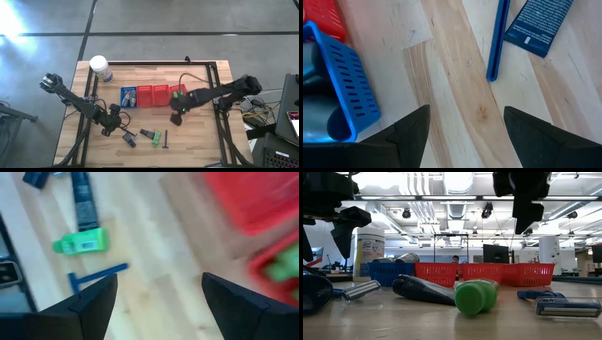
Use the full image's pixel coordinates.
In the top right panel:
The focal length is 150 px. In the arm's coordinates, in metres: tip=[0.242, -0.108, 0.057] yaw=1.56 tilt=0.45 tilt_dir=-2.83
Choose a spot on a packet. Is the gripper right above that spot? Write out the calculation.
Packet: pixel (539, 23)
Where the gripper would land: (470, 106)
Error right in the image ≈ 0.068 m
Error up in the image ≈ 0.082 m
Image right, in the arm's axes = (cos(yaw), sin(yaw)) = (cos(1.56), sin(1.56)) = (0.011, 1.000)
Image up, in the arm's axes = (-sin(yaw), cos(yaw)) = (-1.000, 0.011)
Move = error right · image right + error up · image up = 0.068 · (0.011, 1.000) + 0.082 · (-1.000, 0.011) = (-0.081, 0.069) m
Target = tip + move = (0.242, -0.108) + (-0.081, 0.069) = (0.161, -0.039) m
Length of the move = √((-0.081)² + 0.069²) = 0.106 m
Lined up (within 0.02 m)? 0.106 ≥ 0.02, so no
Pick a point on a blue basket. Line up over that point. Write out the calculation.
Blue basket: pixel (354, 88)
Where the gripper would land: (470, 106)
Error right in the image ≈ -0.114 m
Error up in the image ≈ 0.019 m
Image right, in the arm's axes = (cos(yaw), sin(yaw)) = (cos(1.56), sin(1.56)) = (0.011, 1.000)
Image up, in the arm's axes = (-sin(yaw), cos(yaw)) = (-1.000, 0.011)
Move = error right · image right + error up · image up = -0.114 · (0.011, 1.000) + 0.019 · (-1.000, 0.011) = (-0.020, -0.114) m
Target = tip + move = (0.242, -0.108) + (-0.020, -0.114) = (0.222, -0.222) m
Length of the move = √((-0.020)² + (-0.114)²) = 0.116 m
Already lined up (within 0.02 m)? 0.116 ≥ 0.02, so no
